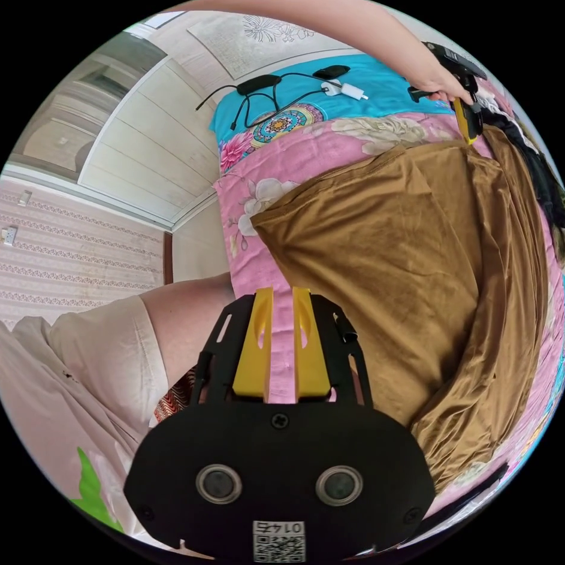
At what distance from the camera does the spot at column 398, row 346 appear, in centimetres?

The camera is 16.2 cm from the spot at column 398, row 346.

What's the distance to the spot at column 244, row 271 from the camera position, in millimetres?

Maybe 275 mm.

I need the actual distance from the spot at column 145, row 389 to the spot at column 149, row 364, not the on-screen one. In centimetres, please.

My estimate is 5.1 cm.

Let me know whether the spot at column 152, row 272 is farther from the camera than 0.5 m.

Yes

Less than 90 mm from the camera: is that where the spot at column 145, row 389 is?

No

